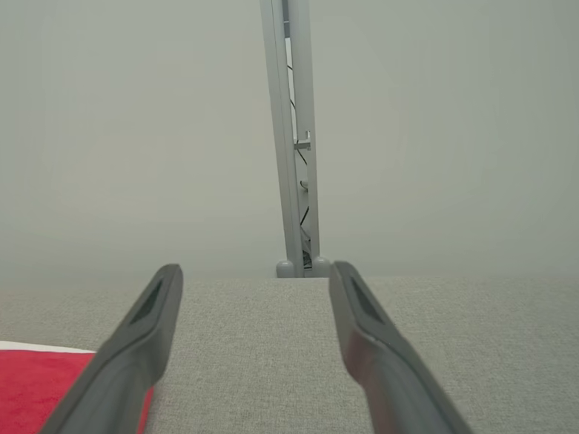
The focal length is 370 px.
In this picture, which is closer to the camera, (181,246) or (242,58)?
(242,58)

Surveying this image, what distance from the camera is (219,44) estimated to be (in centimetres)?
63.3

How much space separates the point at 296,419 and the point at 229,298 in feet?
0.652

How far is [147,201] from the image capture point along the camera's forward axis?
2.424 ft

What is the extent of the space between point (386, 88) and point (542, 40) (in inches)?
9.43

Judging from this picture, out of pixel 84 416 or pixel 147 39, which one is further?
pixel 147 39

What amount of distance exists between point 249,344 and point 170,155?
473 millimetres

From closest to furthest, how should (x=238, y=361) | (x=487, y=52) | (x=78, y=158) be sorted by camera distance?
(x=238, y=361)
(x=487, y=52)
(x=78, y=158)

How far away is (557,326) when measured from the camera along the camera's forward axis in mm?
362

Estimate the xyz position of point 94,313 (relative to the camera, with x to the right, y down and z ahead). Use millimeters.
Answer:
(-239, 118, 419)

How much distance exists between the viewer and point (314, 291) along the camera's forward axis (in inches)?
17.74

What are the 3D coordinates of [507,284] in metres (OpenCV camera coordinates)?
(0.250, 0.079, 0.443)

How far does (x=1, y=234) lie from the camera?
772mm

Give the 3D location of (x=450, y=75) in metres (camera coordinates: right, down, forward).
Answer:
(0.260, -0.231, 0.642)

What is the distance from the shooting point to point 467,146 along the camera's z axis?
2.244 feet

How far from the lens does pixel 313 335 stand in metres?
0.358

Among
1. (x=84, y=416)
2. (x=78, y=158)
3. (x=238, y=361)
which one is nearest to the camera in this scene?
(x=84, y=416)

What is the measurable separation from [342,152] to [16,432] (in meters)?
0.618

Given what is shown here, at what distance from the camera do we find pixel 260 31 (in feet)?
2.057

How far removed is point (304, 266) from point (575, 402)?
563mm

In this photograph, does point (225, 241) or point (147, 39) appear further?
point (225, 241)

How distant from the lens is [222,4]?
2.007 feet

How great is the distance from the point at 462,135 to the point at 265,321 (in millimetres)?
504
